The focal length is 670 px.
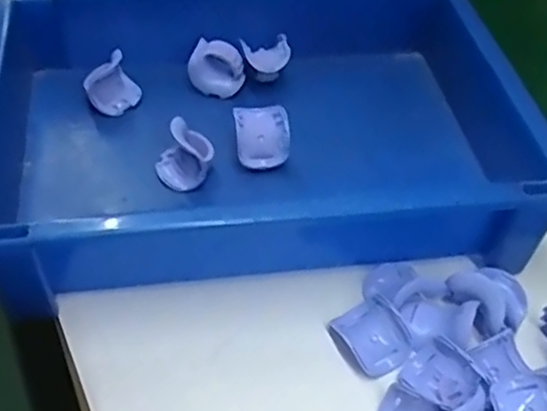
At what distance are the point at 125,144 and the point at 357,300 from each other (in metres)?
0.172

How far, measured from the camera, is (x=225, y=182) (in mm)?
395

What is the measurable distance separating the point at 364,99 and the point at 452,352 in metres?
0.198

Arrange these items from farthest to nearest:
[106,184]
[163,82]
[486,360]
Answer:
[163,82] > [106,184] > [486,360]

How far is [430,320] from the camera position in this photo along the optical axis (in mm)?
345

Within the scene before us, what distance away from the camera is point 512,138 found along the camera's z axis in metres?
0.374

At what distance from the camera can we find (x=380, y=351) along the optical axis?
338mm

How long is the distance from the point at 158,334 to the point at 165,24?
20.4 centimetres

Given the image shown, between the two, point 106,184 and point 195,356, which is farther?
point 106,184

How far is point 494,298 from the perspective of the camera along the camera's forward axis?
0.340 metres

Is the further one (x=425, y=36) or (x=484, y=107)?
(x=425, y=36)

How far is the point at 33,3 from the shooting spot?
416 mm

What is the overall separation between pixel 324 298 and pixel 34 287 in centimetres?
14.9

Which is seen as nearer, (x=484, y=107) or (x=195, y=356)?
(x=195, y=356)

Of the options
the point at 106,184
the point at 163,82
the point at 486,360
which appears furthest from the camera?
the point at 163,82

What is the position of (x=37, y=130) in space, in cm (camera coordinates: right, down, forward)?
(-14.7, -4.6, 41.1)

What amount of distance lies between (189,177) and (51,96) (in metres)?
0.123

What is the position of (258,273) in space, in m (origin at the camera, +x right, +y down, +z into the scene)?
(-0.008, 0.037, 0.360)

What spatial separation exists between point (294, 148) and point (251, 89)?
6.3 centimetres

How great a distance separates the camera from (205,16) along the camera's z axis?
0.438 metres

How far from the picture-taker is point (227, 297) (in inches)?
14.01

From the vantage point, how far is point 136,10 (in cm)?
43.0

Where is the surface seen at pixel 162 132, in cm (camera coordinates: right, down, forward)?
(-7.0, -4.6, 41.7)
